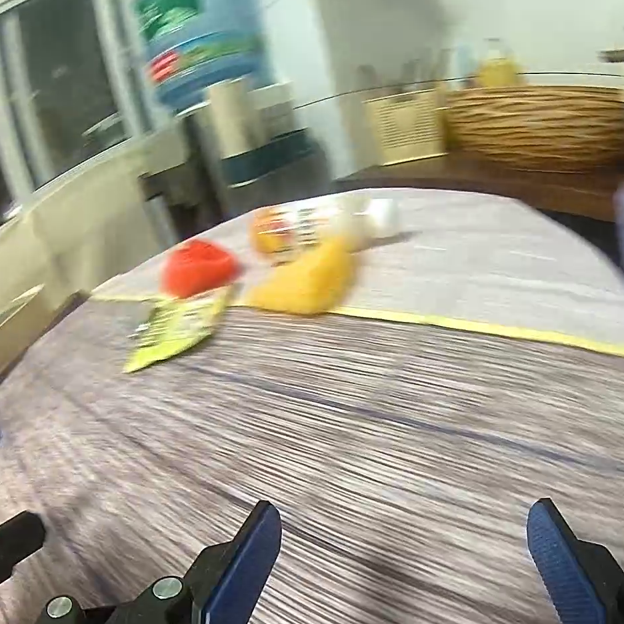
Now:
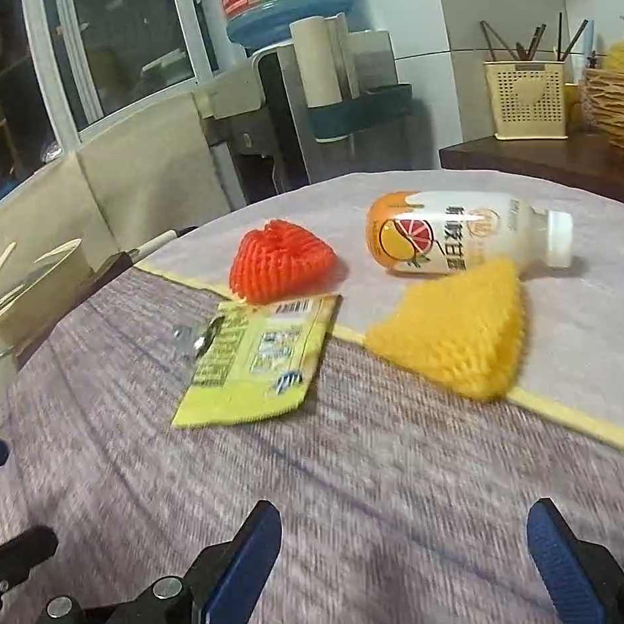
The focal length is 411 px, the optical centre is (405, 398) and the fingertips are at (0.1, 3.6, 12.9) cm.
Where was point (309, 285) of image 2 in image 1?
[218, 281]
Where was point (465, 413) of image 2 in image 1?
[304, 324]
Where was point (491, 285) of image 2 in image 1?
[324, 250]
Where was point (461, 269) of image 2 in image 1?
[312, 249]
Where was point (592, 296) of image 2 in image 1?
[410, 250]
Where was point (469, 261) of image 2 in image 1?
[318, 243]
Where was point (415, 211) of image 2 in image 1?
[279, 216]
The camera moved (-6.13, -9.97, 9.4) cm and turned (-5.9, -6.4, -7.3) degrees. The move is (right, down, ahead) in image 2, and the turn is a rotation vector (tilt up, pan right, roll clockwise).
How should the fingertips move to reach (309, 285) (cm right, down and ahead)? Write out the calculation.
Match in image 1: (218, 281)
Lens distortion: too large to triangulate
Estimated depth: about 30.8 cm
Right of the camera: about -7.5 cm
Down from the camera: about -8.9 cm
From the fingertips = (right, down, depth) - fingertips = (-7.5, -8.9, 30.8) - (0.1, 3.6, 12.9) = (-7.6, -12.5, 17.9) cm
Between the fingers? no
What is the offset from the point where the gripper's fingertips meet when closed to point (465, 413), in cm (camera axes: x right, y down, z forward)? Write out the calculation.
Match in image 1: (304, 324)
Lens distortion: small
Without the rotation = (304, 324) rotated by (5.9, 6.4, 7.3) degrees = (362, 272)
Parallax in y = 272 - 413 = -141 px
Pixels from centre = 272 - 398 = -126 px
Depth = (focal length * move down - pixels from centre * move ahead) / parallax = (411 * (-9.97) - (-126) * 9.4) / (-141) = (-4097.67 - (-1184.4)) / (-141) = -2913.27 / (-141) = 20.7 cm
Right of the camera = (x - centre x) * depth / focal length = (465 - 405) * 20.7 / 411 = 3.0 cm
Down from the camera = (y - centre y) * depth / focal length = (413 - 398) * 20.7 / 411 = 0.8 cm
From the fingertips = (right, down, depth) - fingertips = (3.0, 0.8, 20.7) - (0.1, 3.6, 12.9) = (2.9, -2.8, 7.8) cm
Between the fingers? no
